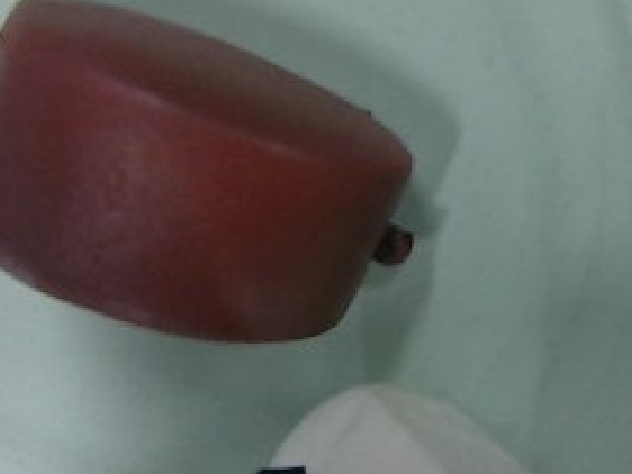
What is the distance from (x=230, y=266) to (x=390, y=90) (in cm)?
4.5

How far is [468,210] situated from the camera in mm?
171

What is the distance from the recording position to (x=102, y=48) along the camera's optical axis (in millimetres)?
138

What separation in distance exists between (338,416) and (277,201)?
0.041 meters

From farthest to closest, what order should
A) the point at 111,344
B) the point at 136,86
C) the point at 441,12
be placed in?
the point at 111,344
the point at 441,12
the point at 136,86

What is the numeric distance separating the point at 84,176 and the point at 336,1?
51mm

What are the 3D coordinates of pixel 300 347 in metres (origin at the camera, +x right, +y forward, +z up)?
(-0.002, 0.185, -0.019)

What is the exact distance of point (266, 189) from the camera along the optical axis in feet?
0.448

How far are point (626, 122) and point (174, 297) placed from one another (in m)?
0.072

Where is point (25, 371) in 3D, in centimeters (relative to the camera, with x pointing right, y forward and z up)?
(-5.0, 19.5, -2.3)

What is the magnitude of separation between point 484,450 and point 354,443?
2.1cm

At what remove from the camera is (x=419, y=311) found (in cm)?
17.9

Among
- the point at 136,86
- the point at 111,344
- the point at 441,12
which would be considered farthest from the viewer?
the point at 111,344

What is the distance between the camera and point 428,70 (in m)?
0.165

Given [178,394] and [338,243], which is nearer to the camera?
[338,243]

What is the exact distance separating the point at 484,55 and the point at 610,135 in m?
0.024

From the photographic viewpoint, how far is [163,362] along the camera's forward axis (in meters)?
0.190

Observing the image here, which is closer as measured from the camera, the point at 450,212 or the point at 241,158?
the point at 241,158

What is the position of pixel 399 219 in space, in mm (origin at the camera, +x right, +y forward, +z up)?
(14, 174, 3)

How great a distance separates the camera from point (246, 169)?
135 millimetres

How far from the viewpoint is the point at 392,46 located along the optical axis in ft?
0.542

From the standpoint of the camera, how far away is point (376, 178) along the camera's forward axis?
0.146 m

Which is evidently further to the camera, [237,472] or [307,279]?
[237,472]
